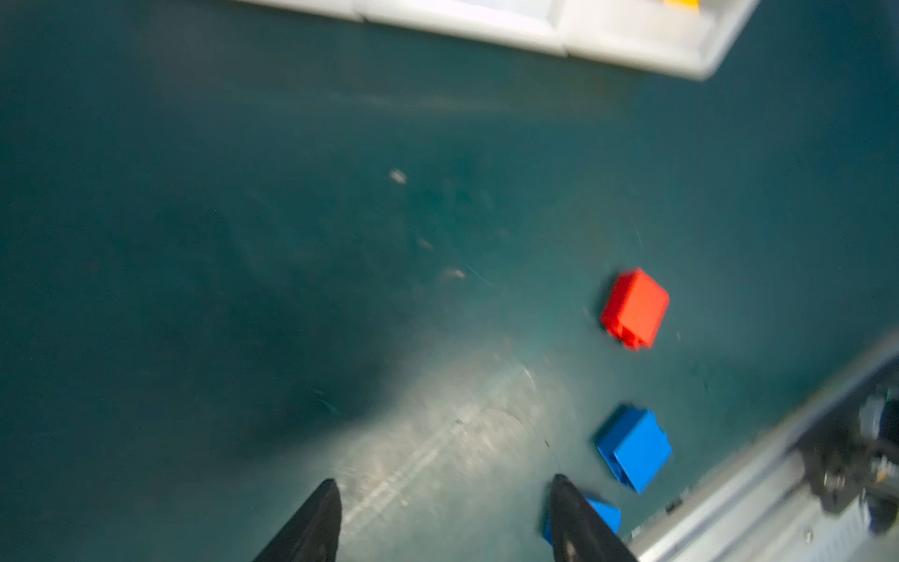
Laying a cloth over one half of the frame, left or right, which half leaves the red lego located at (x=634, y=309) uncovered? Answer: Left
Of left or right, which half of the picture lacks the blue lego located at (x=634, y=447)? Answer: Left
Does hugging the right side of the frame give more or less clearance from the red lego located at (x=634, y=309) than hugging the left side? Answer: Less
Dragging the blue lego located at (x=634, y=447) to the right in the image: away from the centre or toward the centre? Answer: Away from the centre
